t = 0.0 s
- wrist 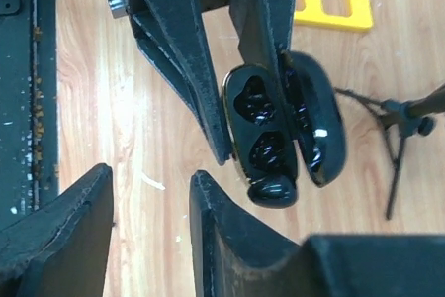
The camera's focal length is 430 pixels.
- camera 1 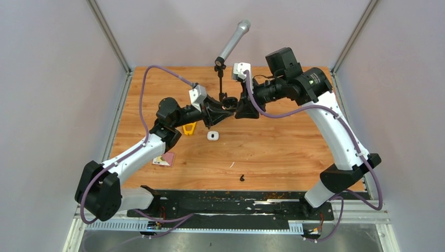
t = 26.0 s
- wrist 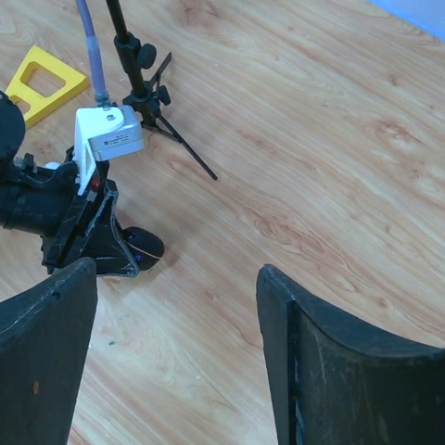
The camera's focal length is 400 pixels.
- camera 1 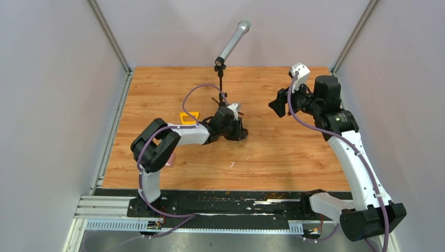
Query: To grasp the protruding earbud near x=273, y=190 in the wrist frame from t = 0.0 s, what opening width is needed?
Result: approximately 1.3cm
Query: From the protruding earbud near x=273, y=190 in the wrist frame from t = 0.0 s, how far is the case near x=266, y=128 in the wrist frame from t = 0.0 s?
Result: approximately 2.4cm
